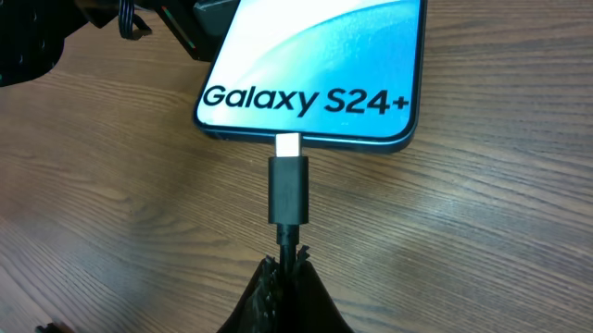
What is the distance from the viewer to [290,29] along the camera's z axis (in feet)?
0.357

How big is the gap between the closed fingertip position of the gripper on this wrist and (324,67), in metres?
0.068

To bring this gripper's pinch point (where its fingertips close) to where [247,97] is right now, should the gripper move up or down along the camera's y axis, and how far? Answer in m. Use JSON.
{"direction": "up", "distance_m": 0.058}

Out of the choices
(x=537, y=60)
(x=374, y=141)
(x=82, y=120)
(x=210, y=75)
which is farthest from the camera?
(x=82, y=120)

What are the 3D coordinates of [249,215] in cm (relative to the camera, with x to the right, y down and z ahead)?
(-5.0, 5.6, 33.9)

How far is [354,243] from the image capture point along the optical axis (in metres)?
0.287

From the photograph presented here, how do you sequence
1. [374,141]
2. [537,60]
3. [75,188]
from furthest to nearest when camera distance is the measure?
[75,188] > [537,60] > [374,141]

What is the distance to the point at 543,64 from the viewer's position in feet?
0.843

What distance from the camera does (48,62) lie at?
176 mm

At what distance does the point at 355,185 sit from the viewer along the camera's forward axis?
0.982 feet

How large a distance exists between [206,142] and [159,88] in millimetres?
137

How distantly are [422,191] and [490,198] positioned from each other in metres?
0.053

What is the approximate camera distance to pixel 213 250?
34.8 cm

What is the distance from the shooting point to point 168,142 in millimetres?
416

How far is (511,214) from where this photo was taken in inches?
9.56

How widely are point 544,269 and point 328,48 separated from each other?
250 mm

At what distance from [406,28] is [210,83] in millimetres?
69

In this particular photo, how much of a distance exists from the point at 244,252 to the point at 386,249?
15.3cm

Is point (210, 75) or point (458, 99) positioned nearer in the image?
point (210, 75)

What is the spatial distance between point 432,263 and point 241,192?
0.687 feet

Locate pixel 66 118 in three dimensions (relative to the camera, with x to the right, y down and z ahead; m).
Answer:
(-0.406, -0.083, 0.532)

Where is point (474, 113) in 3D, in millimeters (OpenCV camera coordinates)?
(164, -47, 270)

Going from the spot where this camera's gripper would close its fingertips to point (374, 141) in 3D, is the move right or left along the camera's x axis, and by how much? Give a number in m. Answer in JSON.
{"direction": "right", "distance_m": 0.023}

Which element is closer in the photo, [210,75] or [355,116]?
[355,116]

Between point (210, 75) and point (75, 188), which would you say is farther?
point (75, 188)

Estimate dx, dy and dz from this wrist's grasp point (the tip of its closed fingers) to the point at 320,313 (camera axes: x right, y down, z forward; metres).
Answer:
(0.005, -0.005, -0.035)

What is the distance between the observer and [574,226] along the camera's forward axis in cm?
22.6
